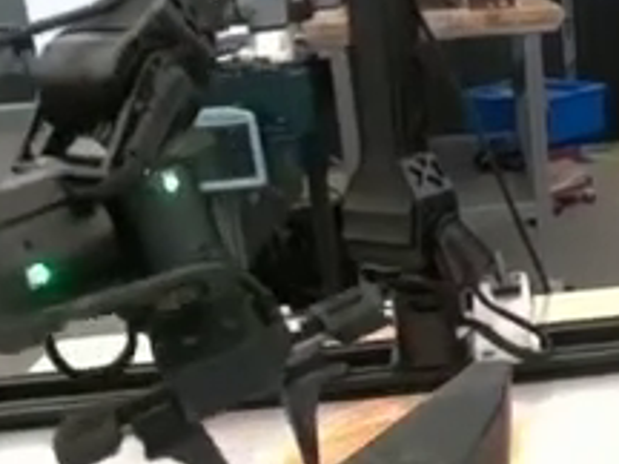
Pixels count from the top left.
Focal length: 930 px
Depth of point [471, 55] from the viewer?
Roughly 353.3 cm.

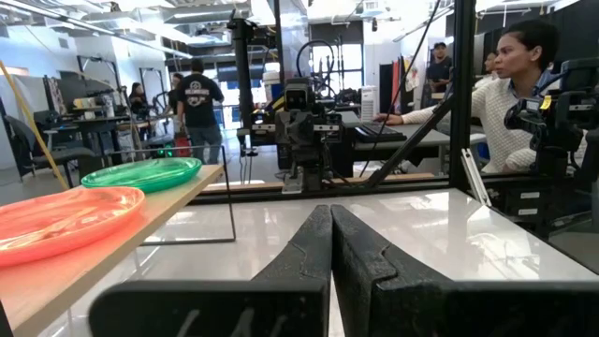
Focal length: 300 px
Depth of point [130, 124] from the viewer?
Roughly 355.5 cm.

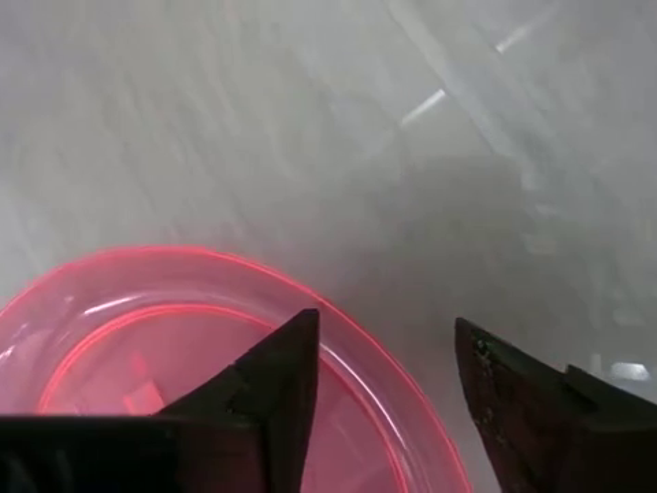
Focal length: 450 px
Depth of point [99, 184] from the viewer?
Roughly 12.8 cm.

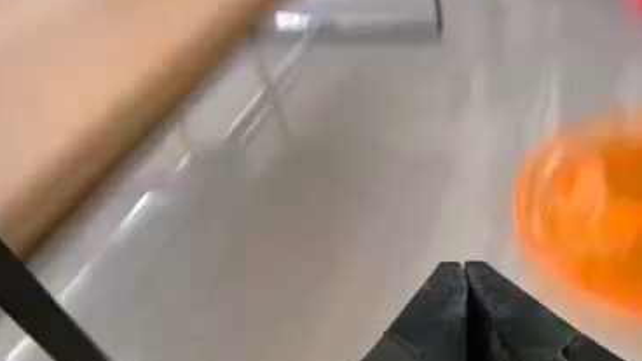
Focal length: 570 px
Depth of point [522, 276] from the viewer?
Roughly 27.3 cm.

